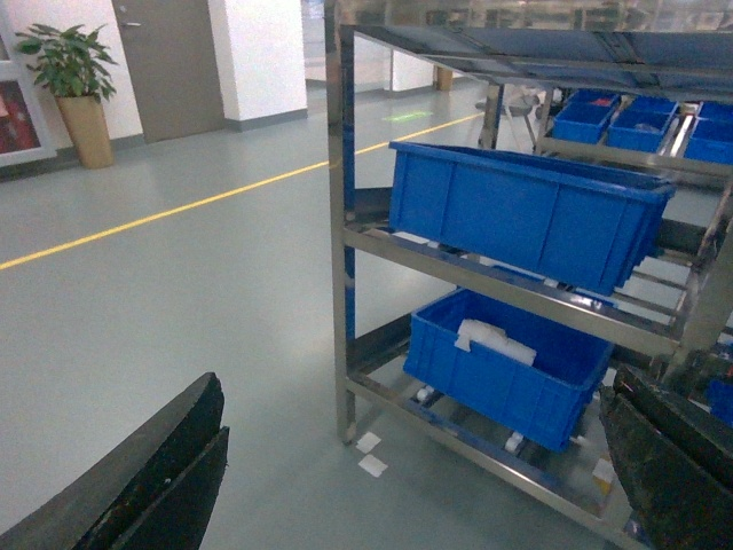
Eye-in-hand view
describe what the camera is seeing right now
A metal rack holding blue plastic boxes stands on a smooth grey-green floor, with a yellow floor line, a potted plant and a door behind it, and dark gripper fingers at the bottom corners.

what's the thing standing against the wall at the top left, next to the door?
It's a leafy green plant in a tall tan pot.

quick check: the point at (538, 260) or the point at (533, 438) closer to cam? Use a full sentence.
Between the point at (533, 438) and the point at (538, 260), the nearer to the camera turns out to be the point at (538, 260).

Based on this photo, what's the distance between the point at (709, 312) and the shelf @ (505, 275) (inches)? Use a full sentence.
In the real scene, the point at (709, 312) and the shelf @ (505, 275) are separated by 11.4 inches, point to point.

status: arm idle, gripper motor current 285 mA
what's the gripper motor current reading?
The gripper motor current is 285 mA.

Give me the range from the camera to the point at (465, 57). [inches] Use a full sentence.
The scene depth at the point at (465, 57) is 37.5 inches.

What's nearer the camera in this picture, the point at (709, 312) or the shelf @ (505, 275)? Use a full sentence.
Looking at the point at (709, 312) and the shelf @ (505, 275), what sits nearer the lens is the point at (709, 312).

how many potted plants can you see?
There is one potted plant.

